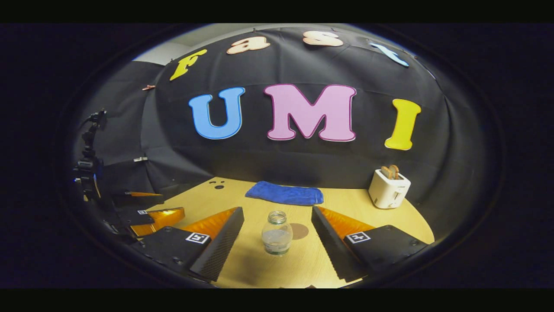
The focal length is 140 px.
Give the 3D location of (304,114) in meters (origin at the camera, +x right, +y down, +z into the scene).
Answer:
(0.117, -0.228, 0.581)

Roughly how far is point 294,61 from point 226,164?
0.731 metres

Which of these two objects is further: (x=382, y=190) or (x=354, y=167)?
(x=354, y=167)

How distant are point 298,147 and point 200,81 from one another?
27.61 inches

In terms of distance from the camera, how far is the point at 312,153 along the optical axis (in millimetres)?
654

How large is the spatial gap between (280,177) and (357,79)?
0.701 metres

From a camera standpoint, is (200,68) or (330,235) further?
(200,68)

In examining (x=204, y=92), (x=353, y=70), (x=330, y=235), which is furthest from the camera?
(x=204, y=92)

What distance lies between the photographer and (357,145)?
0.588m

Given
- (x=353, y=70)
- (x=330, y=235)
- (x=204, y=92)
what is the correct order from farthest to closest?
(x=204, y=92) > (x=353, y=70) > (x=330, y=235)

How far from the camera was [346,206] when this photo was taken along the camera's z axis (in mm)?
554

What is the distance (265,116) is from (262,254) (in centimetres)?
62.4

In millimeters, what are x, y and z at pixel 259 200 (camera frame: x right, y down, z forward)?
(-88, 219, 619)

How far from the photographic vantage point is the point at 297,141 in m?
0.639

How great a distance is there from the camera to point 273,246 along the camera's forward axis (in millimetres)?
236

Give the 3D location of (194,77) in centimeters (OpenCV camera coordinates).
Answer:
(-49.3, -54.6, 56.0)

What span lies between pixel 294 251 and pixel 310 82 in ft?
2.373

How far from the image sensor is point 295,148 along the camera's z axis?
66.0 centimetres

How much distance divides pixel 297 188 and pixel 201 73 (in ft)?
3.055

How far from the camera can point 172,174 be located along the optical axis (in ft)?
2.359

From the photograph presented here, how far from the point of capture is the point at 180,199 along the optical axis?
1.804ft

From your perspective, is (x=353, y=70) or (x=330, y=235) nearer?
(x=330, y=235)

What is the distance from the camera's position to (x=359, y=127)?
549mm
